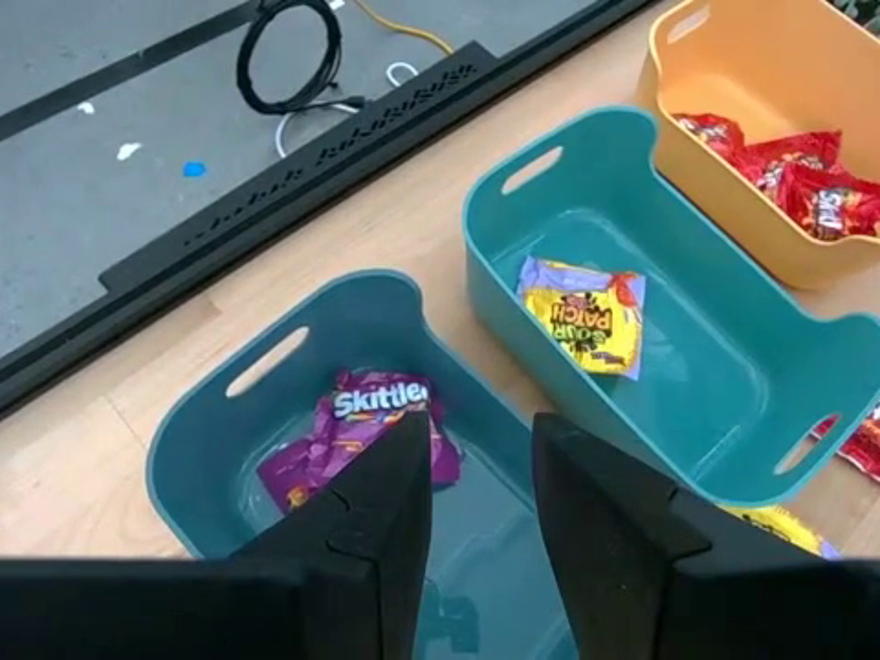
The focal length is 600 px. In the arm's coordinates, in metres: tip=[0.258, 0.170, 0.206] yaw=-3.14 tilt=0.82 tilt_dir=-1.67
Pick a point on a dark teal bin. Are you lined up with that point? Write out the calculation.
Dark teal bin: at (492, 607)
Going straight down, the gripper lands at: (413, 561)
Error right in the image ≈ 0.039 m
Error up in the image ≈ -0.021 m
Image right, in the arm's axes = (cos(yaw), sin(yaw)) = (cos(-3.14), sin(-3.14)) = (-1.000, -0.002)
Image up, in the arm's axes = (-sin(yaw), cos(yaw)) = (0.002, -1.000)
Move = error right · image right + error up · image up = 0.039 · (-1.000, -0.002) + (-0.021) · (0.002, -1.000) = (-0.039, 0.021) m
Goal = tip + move = (0.258, 0.170) + (-0.039, 0.021) = (0.219, 0.191) m
Distance to move = √((-0.039)² + 0.021²) = 0.044 m
Lined up (within 0.02 m)? 0.044 ≥ 0.02, so no
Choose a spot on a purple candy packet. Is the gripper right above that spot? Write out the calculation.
Purple candy packet: at (373, 396)
Going straight down, the gripper lands at: (413, 561)
Error right in the image ≈ -0.025 m
Error up in the image ≈ 0.079 m
Image right, in the arm's axes = (cos(yaw), sin(yaw)) = (cos(-3.14), sin(-3.14)) = (-1.000, -0.002)
Image up, in the arm's axes = (-sin(yaw), cos(yaw)) = (0.002, -1.000)
Move = error right · image right + error up · image up = -0.025 · (-1.000, -0.002) + 0.079 · (0.002, -1.000) = (0.025, -0.079) m
Goal = tip + move = (0.258, 0.170) + (0.025, -0.079) = (0.283, 0.091) m
Distance to move = √(0.025² + (-0.079)²) = 0.083 m
Lined up (within 0.02 m)? 0.083 ≥ 0.02, so no
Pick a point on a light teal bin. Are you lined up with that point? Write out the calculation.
Light teal bin: at (756, 369)
Going straight down, the gripper lands at: (413, 561)
Error right in the image ≈ 0.203 m
Error up in the image ≈ 0.110 m
Image right, in the arm's axes = (cos(yaw), sin(yaw)) = (cos(-3.14), sin(-3.14)) = (-1.000, -0.002)
Image up, in the arm's axes = (-sin(yaw), cos(yaw)) = (0.002, -1.000)
Move = error right · image right + error up · image up = 0.203 · (-1.000, -0.002) + 0.110 · (0.002, -1.000) = (-0.203, -0.110) m
Goal = tip + move = (0.258, 0.170) + (-0.203, -0.110) = (0.055, 0.060) m
Distance to move = √((-0.203)² + (-0.110)²) = 0.231 m
Lined up (within 0.02 m)? 0.231 ≥ 0.02, so no
